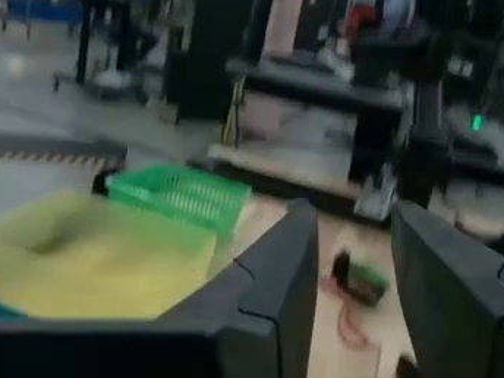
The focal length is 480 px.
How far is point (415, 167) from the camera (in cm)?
69.9
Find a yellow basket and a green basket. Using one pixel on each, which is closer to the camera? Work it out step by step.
Yellow basket: pixel (79, 257), depth ~ 49.8 cm
Green basket: pixel (197, 198), depth ~ 65.2 cm
Compare the depths: 49.8 < 65.2
Closer to the camera: yellow basket
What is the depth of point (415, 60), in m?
0.513
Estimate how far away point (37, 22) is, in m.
5.130
